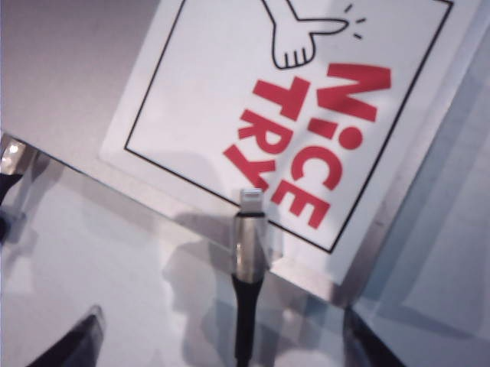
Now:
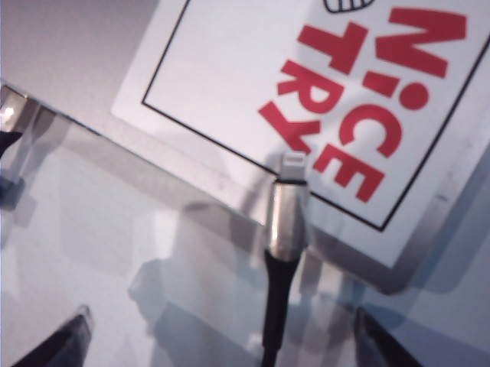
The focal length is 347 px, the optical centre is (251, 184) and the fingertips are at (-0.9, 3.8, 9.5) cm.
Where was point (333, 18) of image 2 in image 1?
[281, 74]
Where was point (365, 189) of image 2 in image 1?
[315, 218]
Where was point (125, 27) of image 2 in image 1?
[111, 73]
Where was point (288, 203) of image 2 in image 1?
[248, 233]
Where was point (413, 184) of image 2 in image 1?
[354, 212]
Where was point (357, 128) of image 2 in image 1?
[306, 166]
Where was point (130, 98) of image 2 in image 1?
[114, 144]
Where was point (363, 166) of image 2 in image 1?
[312, 198]
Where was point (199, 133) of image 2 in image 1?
[175, 173]
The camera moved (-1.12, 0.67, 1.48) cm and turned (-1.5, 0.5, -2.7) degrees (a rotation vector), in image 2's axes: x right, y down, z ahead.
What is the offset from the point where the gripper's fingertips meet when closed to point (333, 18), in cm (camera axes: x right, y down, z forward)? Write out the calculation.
In image 1: (281, 74)
Lens distortion: small
With the camera's turn undone = (281, 74) rotated by (1.5, -0.5, 2.7) degrees = (284, 65)
Shift in x = 284 - 333 = -49 px
Pixels from centre = 284 - 251 = 33 px
Depth = (focal length × move right - pixels from centre × move ahead) / shift = (347 × (-1.12) - 33 × 1.48) / (-49) = (-388.64 - 48.84) / (-49) = -437.48 / (-49) = 8.9 cm
Right of the camera = (x - centre x) × depth / focal length = (333 - 251) × 8.9 / 347 = 2.1 cm
Down from the camera = (y - centre y) × depth / focal length = (18 - 184) × 8.9 / 347 = -4.3 cm
Offset = (right, down, depth) - fingertips = (2.1, -4.3, 8.9) - (-0.9, 3.8, 9.5) = (3.0, -8.1, -0.6) cm
Would the fingertips close on that exact spot? no
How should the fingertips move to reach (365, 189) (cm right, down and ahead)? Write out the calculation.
In image 1: (315, 218)
Lens distortion: small
With the camera's turn undone = (315, 218) rotated by (1.5, -0.5, 2.7) degrees = (310, 212)
Shift in x = 310 - 365 = -55 px
Pixels from centre = 310 - 251 = 59 px
Depth = (focal length × move right - pixels from centre × move ahead) / shift = (347 × (-1.12) - 59 × 1.48) / (-55) = (-388.64 - 87.32) / (-55) = -475.96 / (-55) = 8.7 cm
Right of the camera = (x - centre x) × depth / focal length = (365 - 251) × 8.7 / 347 = 2.9 cm
Down from the camera = (y - centre y) × depth / focal length = (189 - 184) × 8.7 / 347 = 0.1 cm
Offset = (right, down, depth) - fingertips = (2.9, 0.1, 8.7) - (-0.9, 3.8, 9.5) = (3.8, -3.7, -0.8) cm
Would the fingertips close on that exact spot? no
